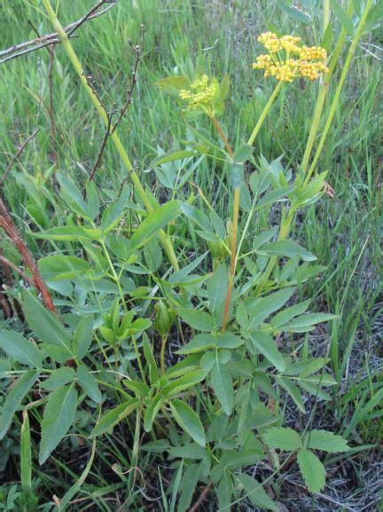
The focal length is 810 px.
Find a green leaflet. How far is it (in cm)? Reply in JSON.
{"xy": [57, 419], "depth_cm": 58.7}
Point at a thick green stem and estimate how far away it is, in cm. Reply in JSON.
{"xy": [136, 437], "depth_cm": 69.1}
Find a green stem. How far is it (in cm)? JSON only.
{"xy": [114, 275], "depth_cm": 65.2}
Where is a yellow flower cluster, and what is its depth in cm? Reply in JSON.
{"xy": [286, 64], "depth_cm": 61.8}
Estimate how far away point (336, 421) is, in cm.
72.6
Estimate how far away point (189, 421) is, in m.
0.624
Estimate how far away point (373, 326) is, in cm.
81.4
